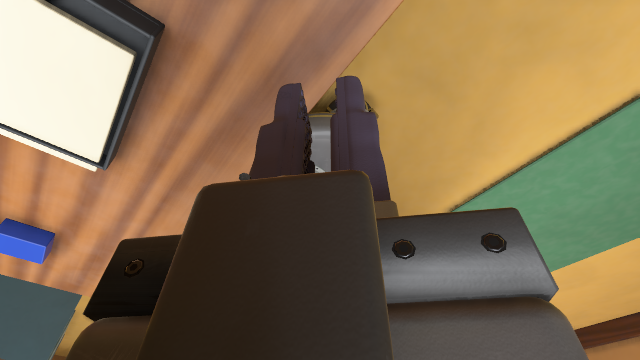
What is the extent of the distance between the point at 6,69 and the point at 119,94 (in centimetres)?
8.9

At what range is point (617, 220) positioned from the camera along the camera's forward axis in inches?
61.43

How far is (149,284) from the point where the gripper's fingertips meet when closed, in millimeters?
107

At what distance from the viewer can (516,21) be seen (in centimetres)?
94.7

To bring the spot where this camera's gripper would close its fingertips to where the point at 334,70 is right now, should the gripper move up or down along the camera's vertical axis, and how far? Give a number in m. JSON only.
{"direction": "up", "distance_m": 0.064}

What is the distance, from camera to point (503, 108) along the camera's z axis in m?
1.16

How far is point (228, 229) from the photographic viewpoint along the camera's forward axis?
5.1cm

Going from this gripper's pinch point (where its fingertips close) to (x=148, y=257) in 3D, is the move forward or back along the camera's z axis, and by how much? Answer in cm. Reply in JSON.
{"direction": "back", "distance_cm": 7.7}

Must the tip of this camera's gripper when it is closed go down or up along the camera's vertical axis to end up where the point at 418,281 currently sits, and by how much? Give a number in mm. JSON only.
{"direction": "down", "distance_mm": 54}

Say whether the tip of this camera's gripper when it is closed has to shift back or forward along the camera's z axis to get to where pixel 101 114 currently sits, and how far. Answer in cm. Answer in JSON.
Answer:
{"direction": "forward", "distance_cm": 15.4}

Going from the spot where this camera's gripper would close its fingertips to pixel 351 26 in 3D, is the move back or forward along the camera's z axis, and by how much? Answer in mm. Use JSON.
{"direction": "forward", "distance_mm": 114}

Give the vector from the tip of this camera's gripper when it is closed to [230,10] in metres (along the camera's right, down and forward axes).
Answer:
(-0.072, -0.100, 0.107)

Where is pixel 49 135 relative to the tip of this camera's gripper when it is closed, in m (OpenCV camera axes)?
(-0.270, -0.010, 0.174)

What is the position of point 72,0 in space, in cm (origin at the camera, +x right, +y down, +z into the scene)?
(-18.8, -13.6, 25.1)

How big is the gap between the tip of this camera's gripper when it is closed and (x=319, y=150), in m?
0.82

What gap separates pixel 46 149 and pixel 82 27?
159mm

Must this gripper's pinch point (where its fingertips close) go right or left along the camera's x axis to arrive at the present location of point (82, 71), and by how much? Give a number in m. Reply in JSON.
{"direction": "left", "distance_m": 0.201}

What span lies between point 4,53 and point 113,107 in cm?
8.3

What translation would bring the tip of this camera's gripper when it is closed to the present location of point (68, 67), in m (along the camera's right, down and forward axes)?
(-0.211, -0.059, 0.121)

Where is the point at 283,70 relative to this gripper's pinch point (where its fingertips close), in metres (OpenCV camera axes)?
(-0.034, -0.064, 0.143)
